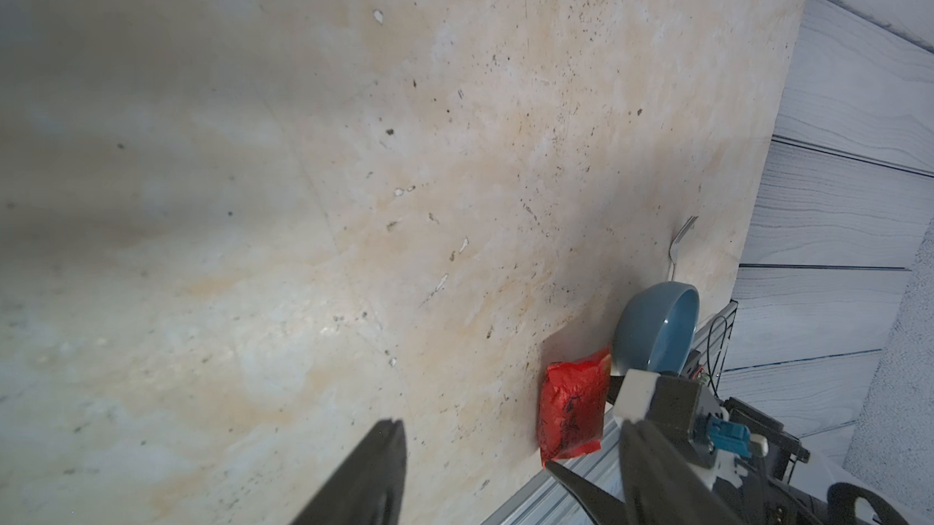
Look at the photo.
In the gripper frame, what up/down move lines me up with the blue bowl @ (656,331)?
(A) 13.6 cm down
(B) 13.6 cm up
A
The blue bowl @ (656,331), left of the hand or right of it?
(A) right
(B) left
A
